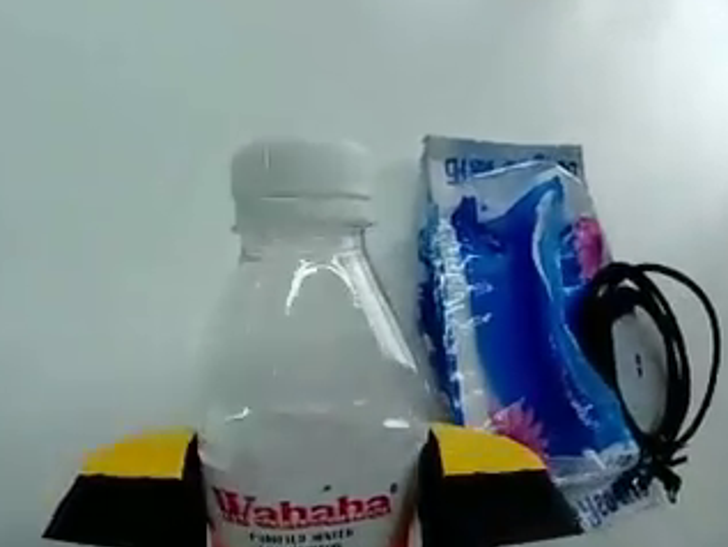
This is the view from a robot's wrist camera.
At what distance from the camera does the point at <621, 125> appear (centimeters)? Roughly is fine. It's roughly 34 centimeters from the lens.
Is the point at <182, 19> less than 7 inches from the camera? no
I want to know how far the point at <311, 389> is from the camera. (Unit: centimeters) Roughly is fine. 9 centimeters, roughly.
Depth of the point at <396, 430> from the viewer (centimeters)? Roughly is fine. The point at <396, 430> sits about 9 centimeters away.
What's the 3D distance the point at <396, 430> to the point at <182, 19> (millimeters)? I get 280 millimeters.
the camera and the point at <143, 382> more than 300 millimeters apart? no
